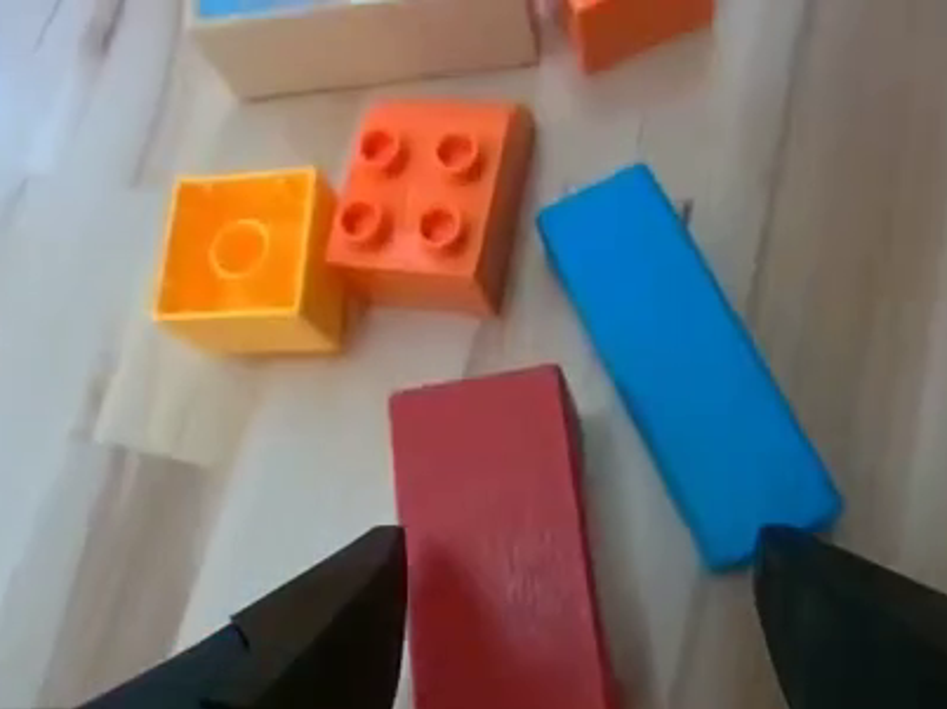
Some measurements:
quick one: in the image, would the red block at column 514, row 705 go down or up to get to the blue block at column 707, row 408?
Answer: up
To get to the blue block at column 707, row 408, must the tan wooden-looking long block at column 342, row 45 move right or left in the picture?
Answer: right
Toward the blue block at column 707, row 408: must the small yellow-orange block at column 248, row 286 shift left or right in the frame?
Answer: right
